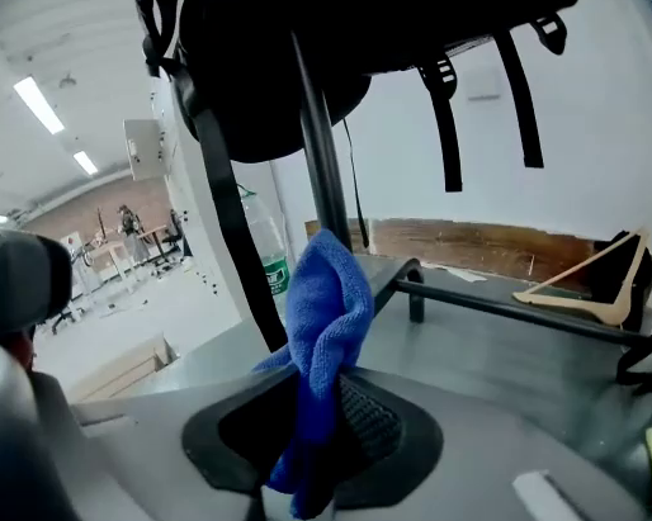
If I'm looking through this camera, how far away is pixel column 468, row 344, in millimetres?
289
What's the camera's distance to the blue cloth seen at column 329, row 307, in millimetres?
107
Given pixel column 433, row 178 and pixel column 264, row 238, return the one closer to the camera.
pixel column 264, row 238
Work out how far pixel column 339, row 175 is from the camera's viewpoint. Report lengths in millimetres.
142
